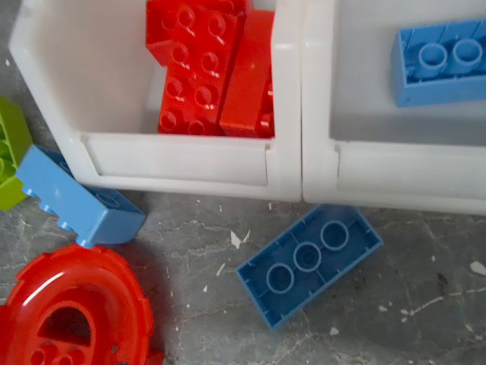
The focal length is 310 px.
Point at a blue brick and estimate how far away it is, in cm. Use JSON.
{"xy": [330, 241], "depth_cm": 15.0}
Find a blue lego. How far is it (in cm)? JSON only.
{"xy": [465, 59], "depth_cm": 15.3}
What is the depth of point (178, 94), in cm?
15.9
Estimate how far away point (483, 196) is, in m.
0.126
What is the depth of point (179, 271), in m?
0.179
